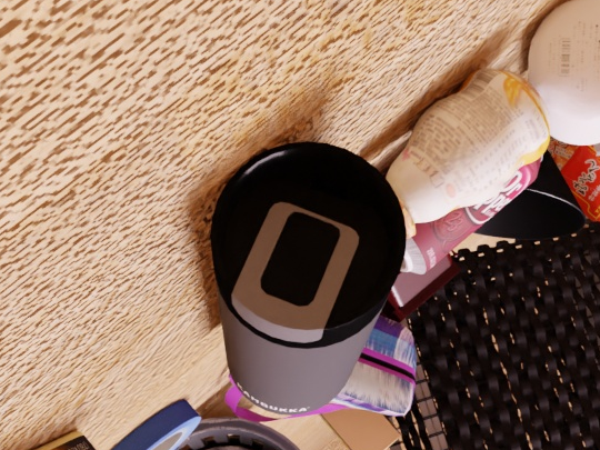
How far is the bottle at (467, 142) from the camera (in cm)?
57.8
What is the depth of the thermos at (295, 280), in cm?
53.7
